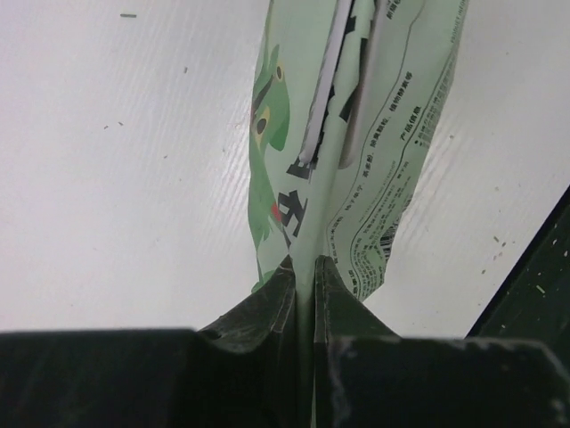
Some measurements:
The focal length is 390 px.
**Question:** What is the true 3D distance from pixel (244,92) to pixel (289,382) in inches?
**Answer:** approx. 9.4 inches

**Question:** How far into the scene is pixel (212,35), counting from the camera in inches?
**Answer:** approx. 10.9 inches

**Question:** Please report the distance between the lens and pixel (195,367). Give it in inches.
**Answer:** approx. 1.4 inches

